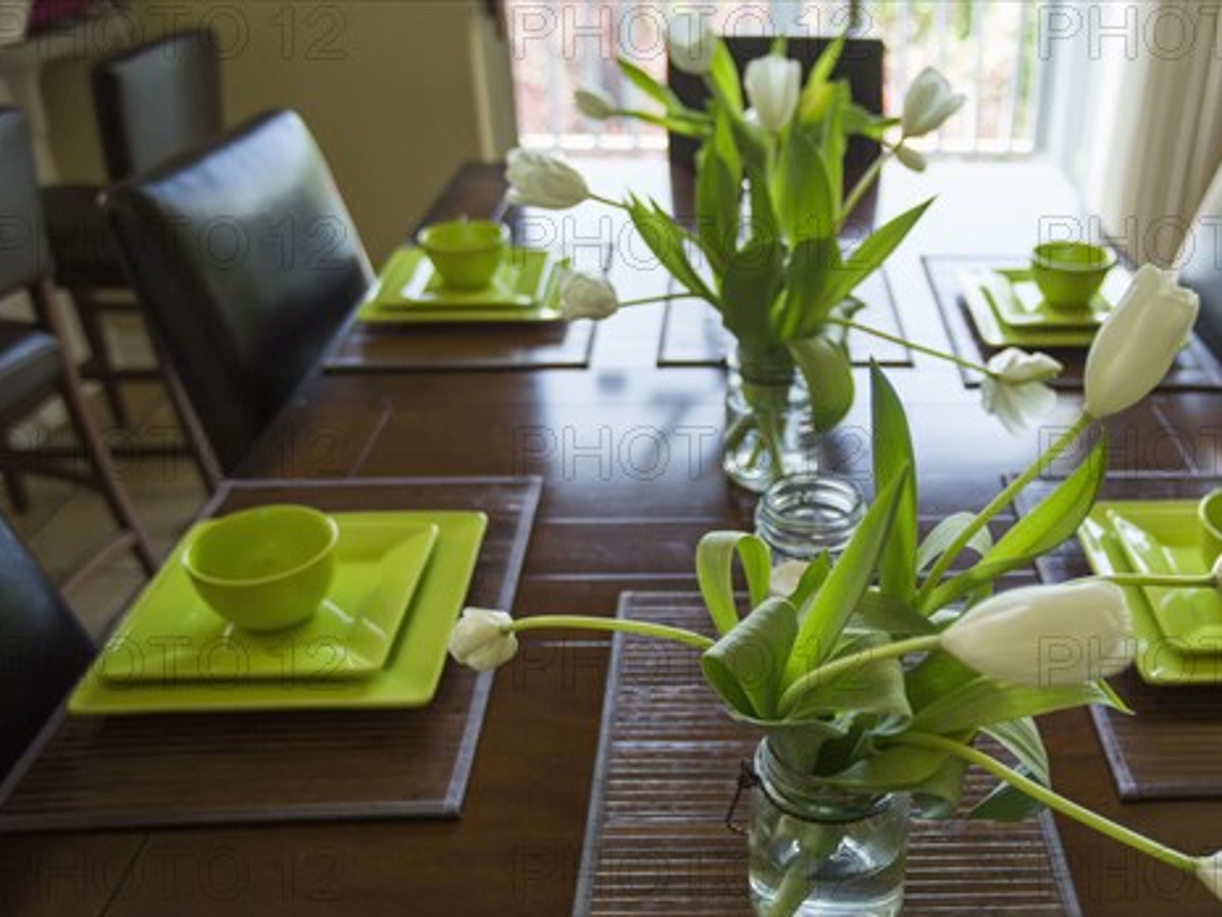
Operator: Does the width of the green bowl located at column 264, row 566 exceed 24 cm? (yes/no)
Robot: No
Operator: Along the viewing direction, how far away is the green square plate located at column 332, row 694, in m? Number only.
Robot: 1.207
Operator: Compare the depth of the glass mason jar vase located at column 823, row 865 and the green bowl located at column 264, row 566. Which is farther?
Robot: green bowl
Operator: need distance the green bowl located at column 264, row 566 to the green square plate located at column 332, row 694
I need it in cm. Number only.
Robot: 14.0
